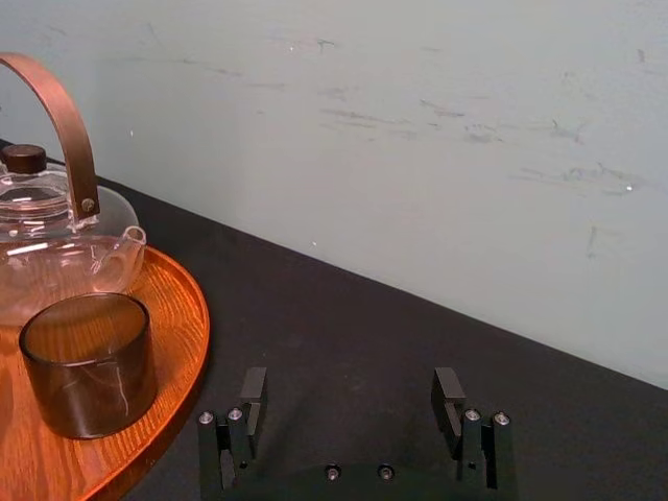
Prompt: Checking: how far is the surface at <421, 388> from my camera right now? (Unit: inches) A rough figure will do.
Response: 12 inches

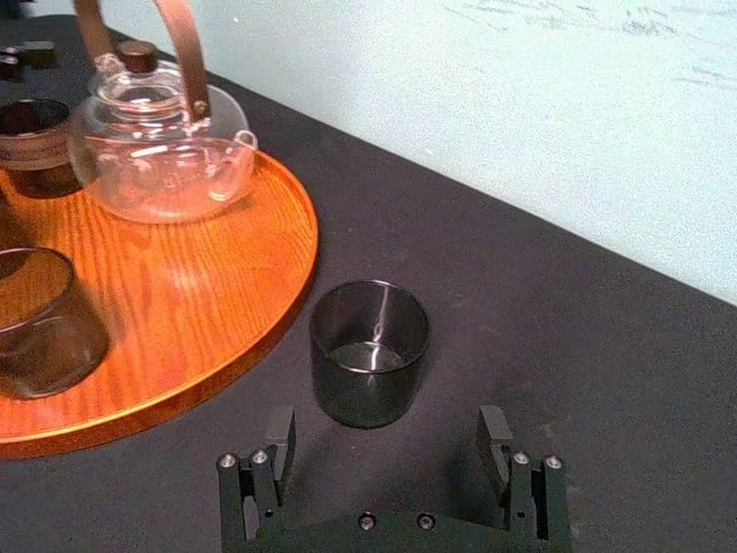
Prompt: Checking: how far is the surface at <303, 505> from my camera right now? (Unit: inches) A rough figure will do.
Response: 9 inches

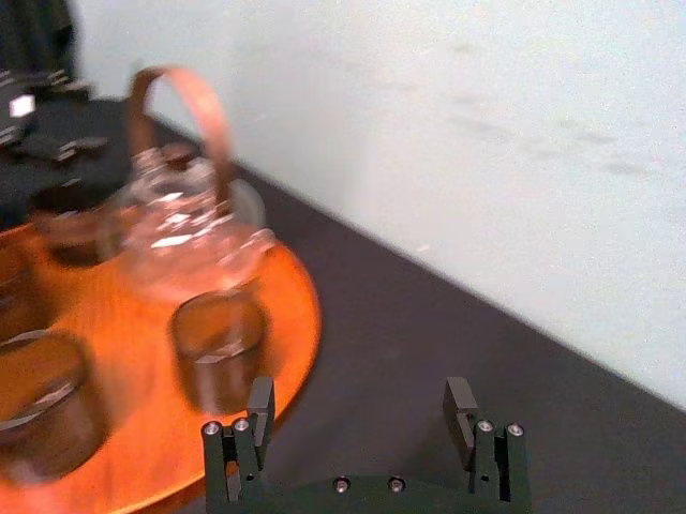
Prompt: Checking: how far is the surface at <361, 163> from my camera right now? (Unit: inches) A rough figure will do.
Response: 20 inches

